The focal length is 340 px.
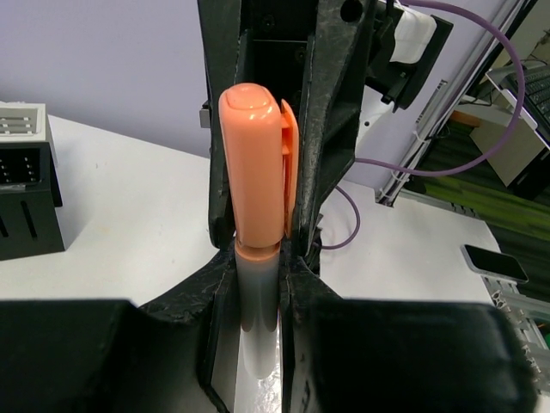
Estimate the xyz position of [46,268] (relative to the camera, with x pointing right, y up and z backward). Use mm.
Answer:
(-334, -86, -489)

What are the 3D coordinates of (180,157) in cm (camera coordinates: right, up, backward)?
(-21.4, 11.8, -76.0)

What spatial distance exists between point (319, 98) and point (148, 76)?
27.71 inches

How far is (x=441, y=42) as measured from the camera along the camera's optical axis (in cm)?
41.0

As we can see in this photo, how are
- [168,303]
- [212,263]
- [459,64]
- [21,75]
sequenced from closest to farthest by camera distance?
[168,303] < [212,263] < [459,64] < [21,75]

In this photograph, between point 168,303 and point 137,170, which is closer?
point 168,303

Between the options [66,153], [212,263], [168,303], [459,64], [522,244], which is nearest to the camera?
[168,303]

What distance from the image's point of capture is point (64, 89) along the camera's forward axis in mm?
746

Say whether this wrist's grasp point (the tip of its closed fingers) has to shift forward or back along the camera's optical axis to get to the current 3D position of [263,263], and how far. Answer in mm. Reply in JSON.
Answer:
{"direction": "back", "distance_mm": 50}

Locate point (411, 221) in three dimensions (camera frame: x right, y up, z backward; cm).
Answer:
(33.1, -2.9, -81.8)

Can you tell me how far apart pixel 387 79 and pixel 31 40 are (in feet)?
2.33

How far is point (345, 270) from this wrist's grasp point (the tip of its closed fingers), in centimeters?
52.8

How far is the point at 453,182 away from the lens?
2860 mm

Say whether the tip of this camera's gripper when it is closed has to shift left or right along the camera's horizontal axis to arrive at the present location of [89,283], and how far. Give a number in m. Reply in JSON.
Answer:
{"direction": "left", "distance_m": 0.265}

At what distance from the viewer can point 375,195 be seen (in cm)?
84.7

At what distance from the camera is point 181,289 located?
0.09 meters

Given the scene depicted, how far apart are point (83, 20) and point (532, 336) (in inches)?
42.16

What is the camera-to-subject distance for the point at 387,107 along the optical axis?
0.48m

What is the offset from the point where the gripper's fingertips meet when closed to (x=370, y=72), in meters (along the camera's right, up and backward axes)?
(0.081, 0.123, -0.112)

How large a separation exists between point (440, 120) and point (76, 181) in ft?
2.37

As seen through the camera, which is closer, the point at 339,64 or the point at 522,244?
the point at 339,64

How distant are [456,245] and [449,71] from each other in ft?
1.30

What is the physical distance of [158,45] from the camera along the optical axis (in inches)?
26.14

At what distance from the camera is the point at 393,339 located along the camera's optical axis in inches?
1.24

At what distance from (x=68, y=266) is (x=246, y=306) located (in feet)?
1.67

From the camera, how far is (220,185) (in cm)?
10.4

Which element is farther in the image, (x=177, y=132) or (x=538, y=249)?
(x=538, y=249)
